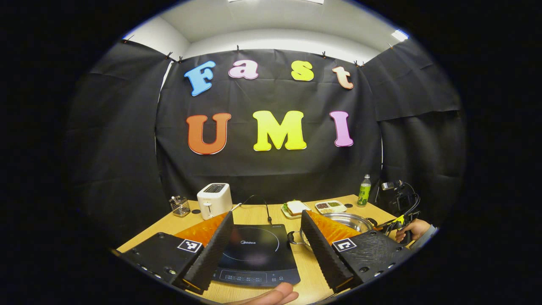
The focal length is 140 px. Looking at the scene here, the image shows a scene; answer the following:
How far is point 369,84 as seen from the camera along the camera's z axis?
0.84m

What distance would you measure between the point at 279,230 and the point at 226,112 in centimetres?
82.8

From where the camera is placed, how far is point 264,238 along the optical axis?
1.232 ft

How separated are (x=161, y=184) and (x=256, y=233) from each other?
2.544 ft

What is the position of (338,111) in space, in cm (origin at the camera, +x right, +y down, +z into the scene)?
(51.4, -37.1, 87.3)

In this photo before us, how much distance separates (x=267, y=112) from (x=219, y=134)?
0.36 metres

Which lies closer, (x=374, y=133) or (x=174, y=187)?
(x=174, y=187)

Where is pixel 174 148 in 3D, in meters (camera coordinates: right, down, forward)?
(-0.649, -0.046, 0.757)

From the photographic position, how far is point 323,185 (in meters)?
0.88

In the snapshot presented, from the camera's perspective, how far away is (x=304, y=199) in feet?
2.87

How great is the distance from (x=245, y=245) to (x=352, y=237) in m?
0.39

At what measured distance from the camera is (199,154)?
802 mm

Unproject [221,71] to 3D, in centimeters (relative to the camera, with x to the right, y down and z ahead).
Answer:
(-38.7, -74.9, 83.3)

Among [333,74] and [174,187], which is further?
[333,74]

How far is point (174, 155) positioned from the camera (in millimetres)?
755

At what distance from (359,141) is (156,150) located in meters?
1.51

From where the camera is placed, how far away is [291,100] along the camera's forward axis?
884 mm

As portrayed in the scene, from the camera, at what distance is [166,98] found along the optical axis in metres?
0.72

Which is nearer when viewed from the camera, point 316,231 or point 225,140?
point 316,231

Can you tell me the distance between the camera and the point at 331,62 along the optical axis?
874 mm

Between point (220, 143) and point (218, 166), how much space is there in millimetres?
171

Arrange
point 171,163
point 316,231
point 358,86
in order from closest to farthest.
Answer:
1. point 316,231
2. point 171,163
3. point 358,86

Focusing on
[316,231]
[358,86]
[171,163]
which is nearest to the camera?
[316,231]
